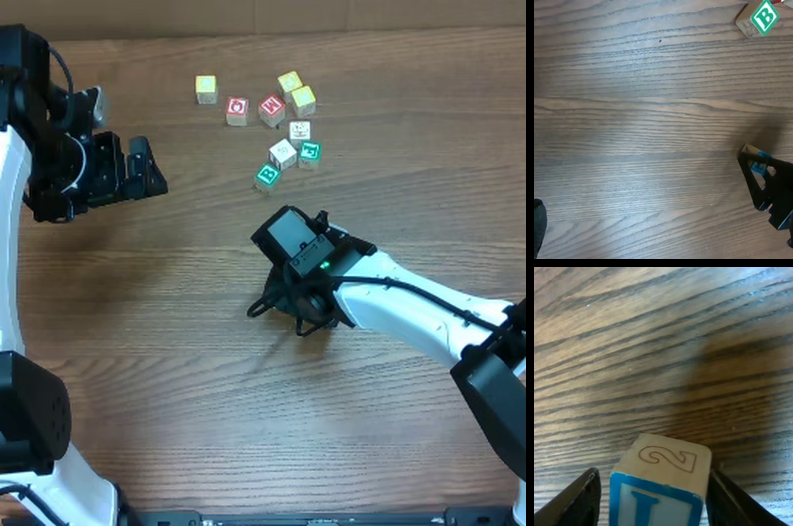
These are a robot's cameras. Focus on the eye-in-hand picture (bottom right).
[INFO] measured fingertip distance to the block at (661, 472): 2.5 centimeters.
